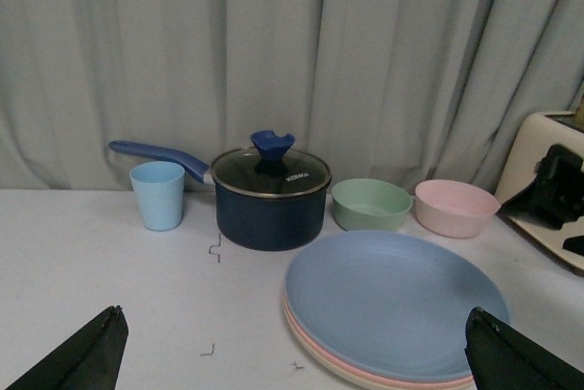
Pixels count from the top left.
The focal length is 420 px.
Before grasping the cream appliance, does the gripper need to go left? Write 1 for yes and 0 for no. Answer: 0
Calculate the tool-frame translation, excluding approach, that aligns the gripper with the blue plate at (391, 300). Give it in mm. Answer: 153 millimeters to the right / 244 millimeters down
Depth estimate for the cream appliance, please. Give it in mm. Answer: About 381 millimeters
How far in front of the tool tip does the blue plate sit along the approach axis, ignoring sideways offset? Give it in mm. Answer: About 288 millimeters
